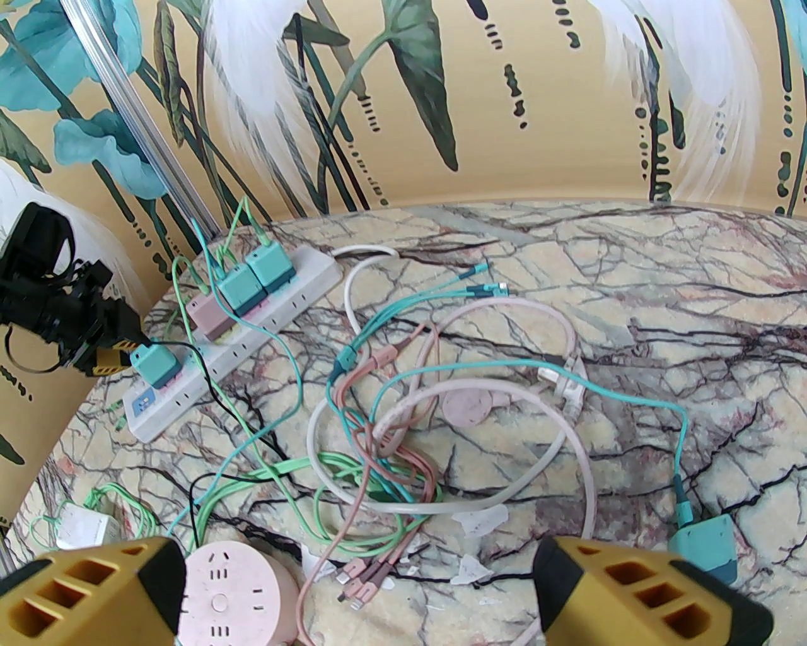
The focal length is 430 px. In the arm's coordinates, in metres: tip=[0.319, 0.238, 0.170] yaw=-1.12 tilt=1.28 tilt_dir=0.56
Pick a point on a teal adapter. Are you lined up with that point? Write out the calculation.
Teal adapter: pixel (270, 263)
Going straight down, the gripper lands at: (472, 603)
Offset right in the picture ≈ -0.155 m
Offset up in the picture ≈ 0.338 m
Picture right, in the arm's axes = (cos(yaw), sin(yaw)) = (cos(-1.12), sin(-1.12)) = (0.436, -0.900)
Picture up, in the arm's axes = (-sin(yaw), cos(yaw)) = (0.900, 0.436)
Move = offset right × picture right + offset up × picture up = -0.155 × (0.436, -0.900) + 0.338 × (0.900, 0.436) = (0.237, 0.287) m
New position = tip + move = (0.319, 0.238) + (0.237, 0.287) = (0.556, 0.525) m
Length of the move = √(0.237² + 0.287²) = 0.372 m
Lined up (within 0.02 m)? 0.372 ≥ 0.02, so no
